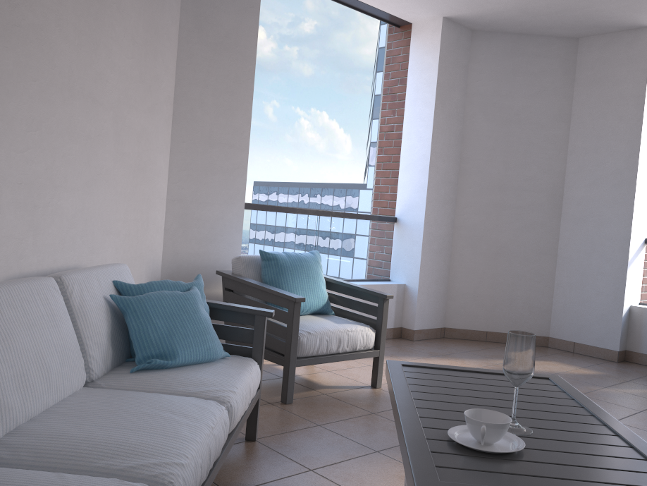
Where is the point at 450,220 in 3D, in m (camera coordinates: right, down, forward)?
(1.19, -0.21, 5.85)

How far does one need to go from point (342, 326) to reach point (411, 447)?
2159 mm

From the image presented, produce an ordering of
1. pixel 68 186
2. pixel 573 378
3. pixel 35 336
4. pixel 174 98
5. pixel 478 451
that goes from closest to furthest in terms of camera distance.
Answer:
pixel 478 451
pixel 35 336
pixel 68 186
pixel 174 98
pixel 573 378

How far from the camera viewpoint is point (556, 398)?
2199 mm

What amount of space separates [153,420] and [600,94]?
5.18 m

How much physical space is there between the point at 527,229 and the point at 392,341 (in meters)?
1.68

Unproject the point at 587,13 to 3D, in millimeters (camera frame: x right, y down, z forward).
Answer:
(2179, -1891, 5141)

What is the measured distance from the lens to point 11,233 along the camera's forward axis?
85.5 inches

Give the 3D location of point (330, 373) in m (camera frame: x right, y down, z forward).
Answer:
(0.05, 0.88, 4.21)

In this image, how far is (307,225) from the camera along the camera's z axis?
5.14 metres

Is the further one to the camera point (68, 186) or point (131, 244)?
point (131, 244)

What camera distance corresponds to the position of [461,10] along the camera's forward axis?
17.5ft

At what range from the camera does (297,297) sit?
3.40m

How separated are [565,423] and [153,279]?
102 inches

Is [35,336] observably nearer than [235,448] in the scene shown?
Yes

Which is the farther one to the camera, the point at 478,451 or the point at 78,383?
the point at 78,383

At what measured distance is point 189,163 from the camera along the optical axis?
397 cm

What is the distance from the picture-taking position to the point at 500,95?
5833 millimetres

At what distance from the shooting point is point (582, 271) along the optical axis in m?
5.67

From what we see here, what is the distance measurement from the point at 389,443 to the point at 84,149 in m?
1.92

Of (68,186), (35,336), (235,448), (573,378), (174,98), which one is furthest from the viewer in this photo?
(573,378)

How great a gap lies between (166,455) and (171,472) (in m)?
0.07

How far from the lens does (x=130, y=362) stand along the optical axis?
2.44 metres
